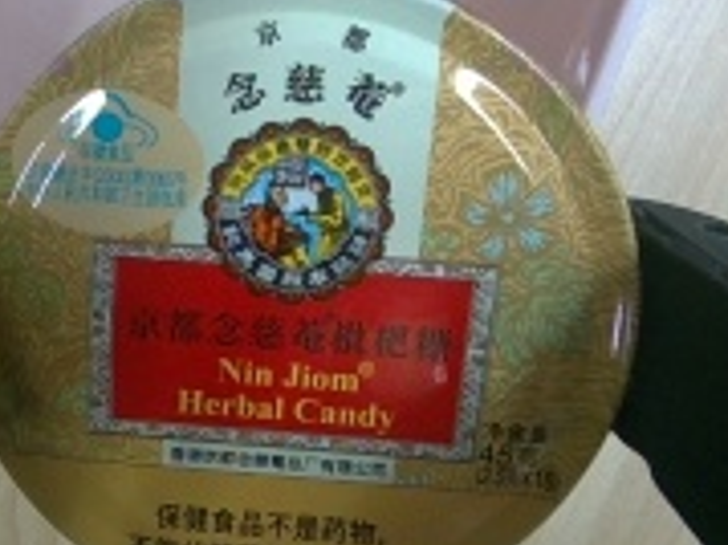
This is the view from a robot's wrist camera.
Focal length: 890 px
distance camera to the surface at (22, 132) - 3.1 inches
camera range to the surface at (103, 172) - 3.2 inches
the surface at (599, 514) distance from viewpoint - 11.4 inches
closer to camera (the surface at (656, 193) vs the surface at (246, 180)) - the surface at (246, 180)
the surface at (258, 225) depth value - 3.3 inches
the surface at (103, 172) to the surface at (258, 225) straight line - 0.6 inches
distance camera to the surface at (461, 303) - 3.5 inches
